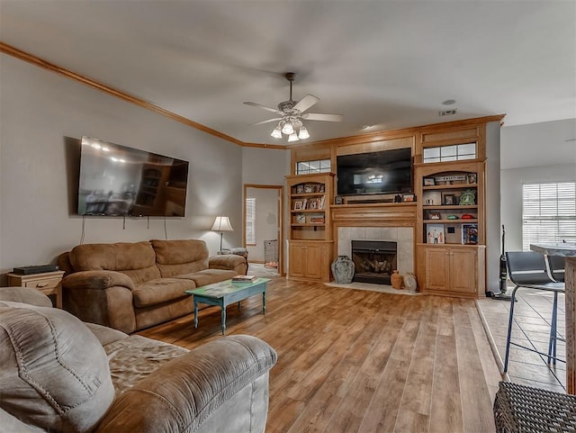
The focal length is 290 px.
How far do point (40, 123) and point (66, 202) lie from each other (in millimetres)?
896

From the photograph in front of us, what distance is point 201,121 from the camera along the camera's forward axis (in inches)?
201

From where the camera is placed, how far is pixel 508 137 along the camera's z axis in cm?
560

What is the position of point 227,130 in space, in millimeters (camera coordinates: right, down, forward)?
(-1155, -1643, 5559)

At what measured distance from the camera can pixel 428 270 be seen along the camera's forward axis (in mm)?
4965

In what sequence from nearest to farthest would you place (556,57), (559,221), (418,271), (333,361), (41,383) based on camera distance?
(41,383), (333,361), (556,57), (418,271), (559,221)

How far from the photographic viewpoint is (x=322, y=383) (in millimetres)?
2160

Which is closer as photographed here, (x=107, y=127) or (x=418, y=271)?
(x=107, y=127)

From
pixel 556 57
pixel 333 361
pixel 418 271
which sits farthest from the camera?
pixel 418 271

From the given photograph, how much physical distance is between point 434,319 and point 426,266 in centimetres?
152

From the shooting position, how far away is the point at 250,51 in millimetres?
2949

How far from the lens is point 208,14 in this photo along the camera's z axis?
246cm

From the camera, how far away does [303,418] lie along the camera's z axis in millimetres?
1772

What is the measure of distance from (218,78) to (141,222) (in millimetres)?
2337

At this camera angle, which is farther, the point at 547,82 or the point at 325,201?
the point at 325,201

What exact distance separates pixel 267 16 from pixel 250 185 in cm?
431

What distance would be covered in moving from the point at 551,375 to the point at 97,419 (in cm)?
301

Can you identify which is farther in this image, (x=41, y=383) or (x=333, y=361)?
(x=333, y=361)

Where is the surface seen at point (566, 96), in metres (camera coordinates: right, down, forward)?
(3.81, -1.64, 4.00)

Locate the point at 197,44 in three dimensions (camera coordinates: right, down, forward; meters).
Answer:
(-0.89, -1.69, 2.87)

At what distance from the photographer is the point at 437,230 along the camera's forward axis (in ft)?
16.9

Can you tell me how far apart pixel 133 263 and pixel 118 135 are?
176 cm

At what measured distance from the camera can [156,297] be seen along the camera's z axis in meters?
3.17
